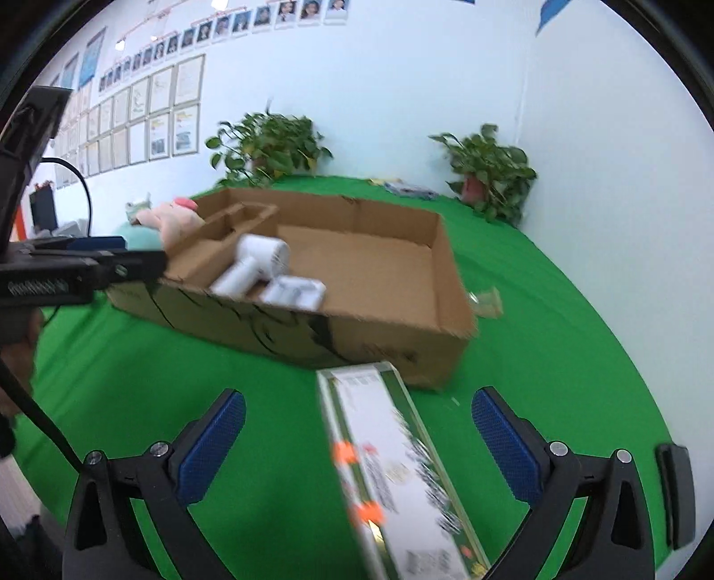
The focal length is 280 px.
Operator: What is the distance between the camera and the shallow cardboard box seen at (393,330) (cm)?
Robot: Roughly 22 centimeters.
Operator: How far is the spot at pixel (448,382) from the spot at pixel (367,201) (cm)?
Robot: Roughly 39 centimeters.
